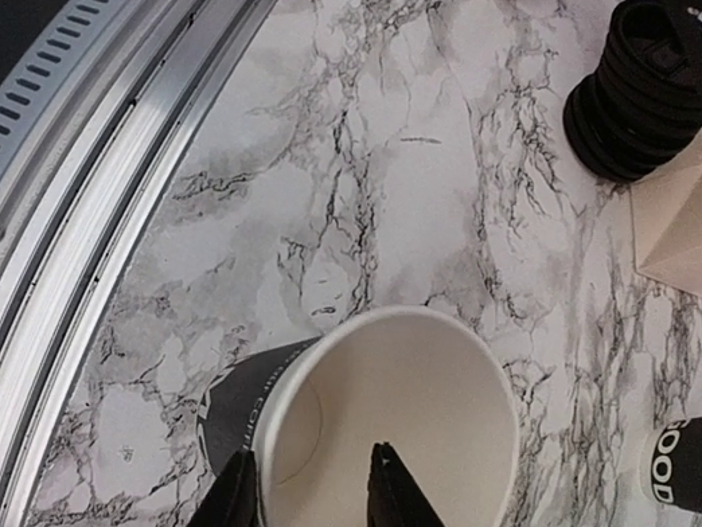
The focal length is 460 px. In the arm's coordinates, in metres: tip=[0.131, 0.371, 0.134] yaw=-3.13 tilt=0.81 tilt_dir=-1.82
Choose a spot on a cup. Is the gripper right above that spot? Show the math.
Cup: pixel (685, 453)
Going straight down, the gripper lands at: (244, 427)
Offset right in the image ≈ 0.282 m
Offset up in the image ≈ -0.055 m
Image right, in the arm's axes = (cos(yaw), sin(yaw)) = (cos(-3.13), sin(-3.13)) = (-1.000, -0.012)
Image up, in the arm's axes = (-sin(yaw), cos(yaw)) = (0.012, -1.000)
Move = offset right × image right + offset up × image up = 0.282 × (-1.000, -0.012) + (-0.055) × (0.012, -1.000) = (-0.283, 0.052) m
Target = tip + move = (0.131, 0.371) + (-0.283, 0.052) = (-0.152, 0.423) m
Length of the move = √((-0.283)² + 0.052²) = 0.288 m
Lined up (within 0.02 m)? 0.288 ≥ 0.02, so no
